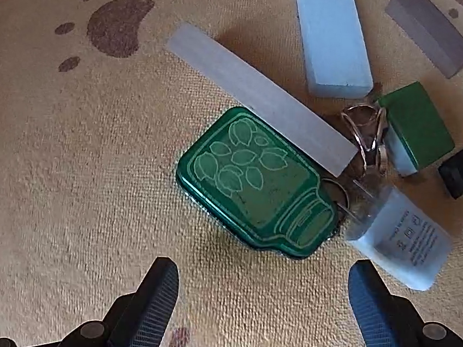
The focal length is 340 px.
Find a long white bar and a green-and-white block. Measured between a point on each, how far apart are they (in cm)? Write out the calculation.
Long white bar: at (255, 96), depth ≈ 12.9 cm
Green-and-white block: at (416, 129), depth ≈ 14.7 cm
Offset in the image plane ≈ 7.6 cm
Depth offset = 14.7 - 12.9 = 1.8 cm
Straight-line distance = sqrt(offset in the image plane^2 + depth offset^2) = sqrt(7.6^2 + 1.8^2) = 7.8 cm
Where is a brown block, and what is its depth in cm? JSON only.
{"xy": [430, 31], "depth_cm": 16.9}
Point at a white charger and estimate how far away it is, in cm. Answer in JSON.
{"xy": [403, 243], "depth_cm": 13.1}
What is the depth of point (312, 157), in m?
0.129
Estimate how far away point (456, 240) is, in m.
0.157
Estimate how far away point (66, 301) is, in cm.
12.8
